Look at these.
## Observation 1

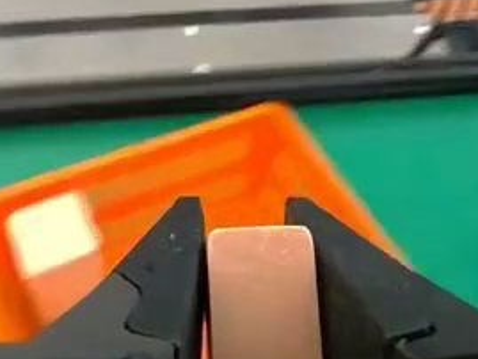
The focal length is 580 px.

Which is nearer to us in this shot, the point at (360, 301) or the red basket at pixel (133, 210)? The nearer one is the point at (360, 301).
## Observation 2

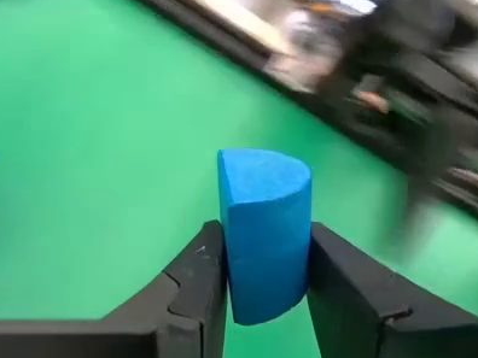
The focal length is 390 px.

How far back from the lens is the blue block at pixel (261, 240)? It's 8.4 cm away.
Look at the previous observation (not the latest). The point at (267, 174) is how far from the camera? 29.4 cm.
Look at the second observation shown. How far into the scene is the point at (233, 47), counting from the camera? It's 49.3 cm away.
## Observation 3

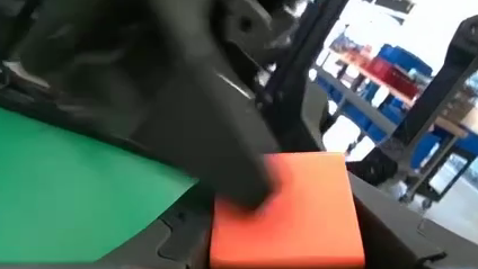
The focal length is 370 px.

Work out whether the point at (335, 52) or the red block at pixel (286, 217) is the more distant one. Looks like the point at (335, 52).
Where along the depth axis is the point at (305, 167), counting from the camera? Looks like 8.5 cm.
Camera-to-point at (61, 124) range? It's roughly 47.6 cm from the lens.
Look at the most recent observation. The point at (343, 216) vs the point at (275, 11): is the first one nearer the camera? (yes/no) Yes.
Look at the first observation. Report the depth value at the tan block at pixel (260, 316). Its depth is about 8.4 cm.
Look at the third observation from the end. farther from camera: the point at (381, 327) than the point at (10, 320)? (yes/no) No.
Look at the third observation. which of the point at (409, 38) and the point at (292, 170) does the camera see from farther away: The point at (409, 38), it's more distant.
